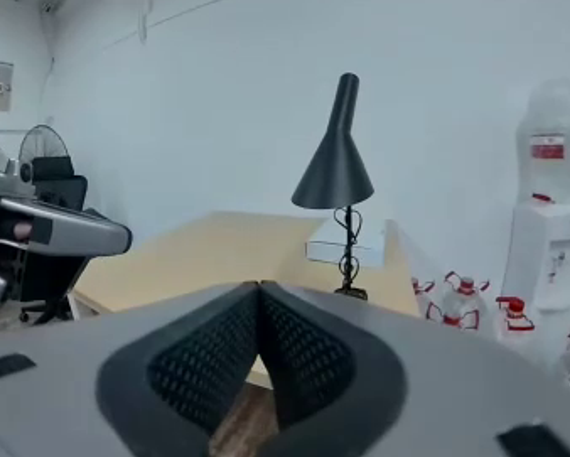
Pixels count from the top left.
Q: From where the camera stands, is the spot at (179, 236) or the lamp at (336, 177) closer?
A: lamp at (336, 177)
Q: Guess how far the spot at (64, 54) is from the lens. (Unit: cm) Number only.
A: 177.7
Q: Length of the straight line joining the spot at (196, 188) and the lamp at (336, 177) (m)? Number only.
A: 1.356
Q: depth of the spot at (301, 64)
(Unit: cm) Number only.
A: 117.2
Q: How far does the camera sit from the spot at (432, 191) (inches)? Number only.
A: 45.7
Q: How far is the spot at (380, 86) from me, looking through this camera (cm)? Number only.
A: 109.2
